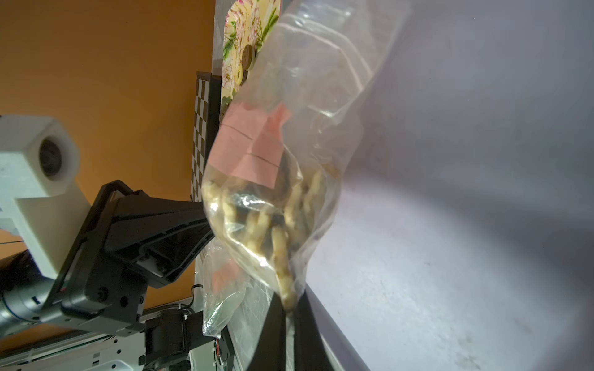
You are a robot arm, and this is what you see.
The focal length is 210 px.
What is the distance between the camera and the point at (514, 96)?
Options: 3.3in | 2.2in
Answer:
3.3in
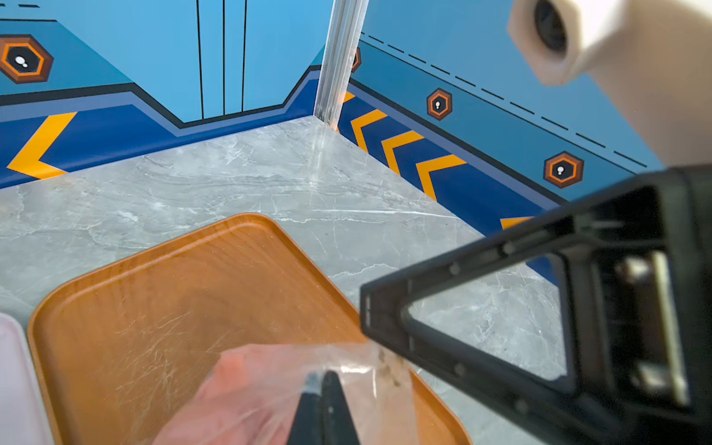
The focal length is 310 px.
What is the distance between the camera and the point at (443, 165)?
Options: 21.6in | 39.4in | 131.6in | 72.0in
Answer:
21.6in
